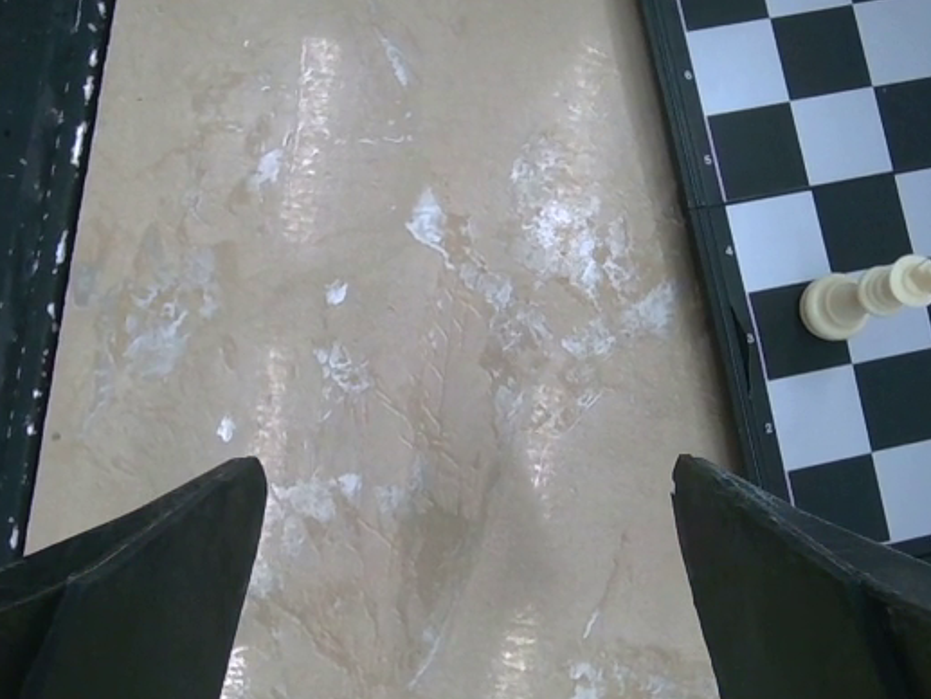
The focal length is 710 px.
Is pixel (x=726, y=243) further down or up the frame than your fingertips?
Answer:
up
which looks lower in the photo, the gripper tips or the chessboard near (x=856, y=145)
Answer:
the gripper tips
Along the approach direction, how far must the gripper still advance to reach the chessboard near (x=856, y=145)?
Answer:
approximately 0.174 m
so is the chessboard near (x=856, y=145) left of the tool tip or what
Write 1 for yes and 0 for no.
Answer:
0
